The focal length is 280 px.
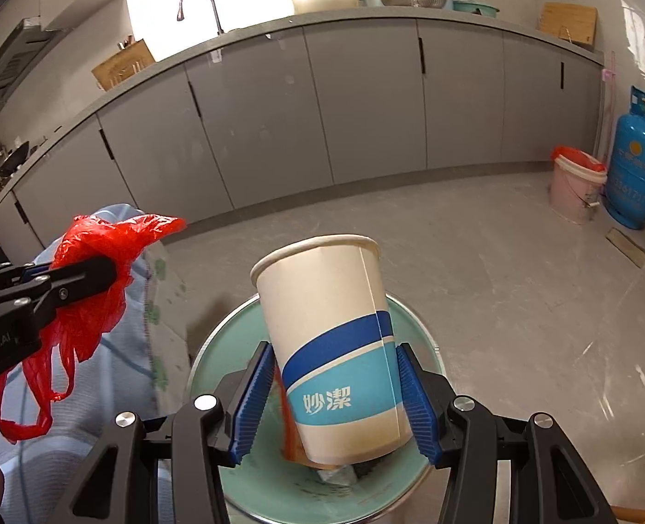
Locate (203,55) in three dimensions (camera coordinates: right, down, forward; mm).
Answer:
(-414, -715, 724)

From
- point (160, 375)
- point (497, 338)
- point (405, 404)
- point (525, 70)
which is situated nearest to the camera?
point (405, 404)

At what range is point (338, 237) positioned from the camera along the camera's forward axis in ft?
0.34

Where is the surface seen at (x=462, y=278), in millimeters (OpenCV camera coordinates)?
(407, 44, 757)

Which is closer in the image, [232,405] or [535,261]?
[232,405]

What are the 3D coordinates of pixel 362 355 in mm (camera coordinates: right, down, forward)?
(14, 33, 95)

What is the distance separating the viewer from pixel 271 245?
103.5 centimetres

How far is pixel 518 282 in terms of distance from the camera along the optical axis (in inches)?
27.44

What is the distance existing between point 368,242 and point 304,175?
1.04 m

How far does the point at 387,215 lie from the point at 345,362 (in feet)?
3.30

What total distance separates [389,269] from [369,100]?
0.62 meters

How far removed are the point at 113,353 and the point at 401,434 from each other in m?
0.23

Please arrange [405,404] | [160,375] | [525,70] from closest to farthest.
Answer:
1. [405,404]
2. [160,375]
3. [525,70]

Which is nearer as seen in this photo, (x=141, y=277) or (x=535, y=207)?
(x=141, y=277)

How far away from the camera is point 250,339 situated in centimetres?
27.2

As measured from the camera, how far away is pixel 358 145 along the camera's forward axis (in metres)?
1.03

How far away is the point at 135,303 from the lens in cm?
28.0

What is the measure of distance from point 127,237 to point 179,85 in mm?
989

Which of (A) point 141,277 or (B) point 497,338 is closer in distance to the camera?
(A) point 141,277

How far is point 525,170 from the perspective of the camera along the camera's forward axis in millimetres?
1137

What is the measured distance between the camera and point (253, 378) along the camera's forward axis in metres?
0.09

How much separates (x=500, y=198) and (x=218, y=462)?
128.0cm

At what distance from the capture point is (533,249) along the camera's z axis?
777mm
